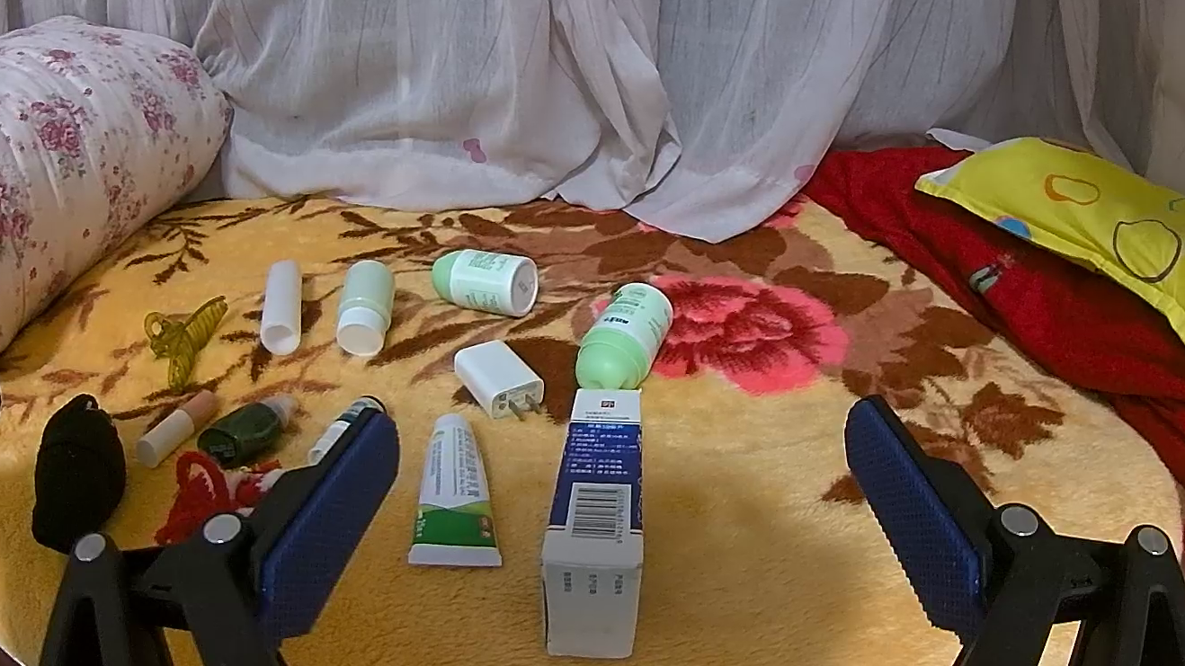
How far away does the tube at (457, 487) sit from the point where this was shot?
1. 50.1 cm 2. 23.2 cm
2.
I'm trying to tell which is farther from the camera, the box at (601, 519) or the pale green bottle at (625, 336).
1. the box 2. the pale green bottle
2.
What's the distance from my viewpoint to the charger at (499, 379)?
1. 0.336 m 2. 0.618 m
1.
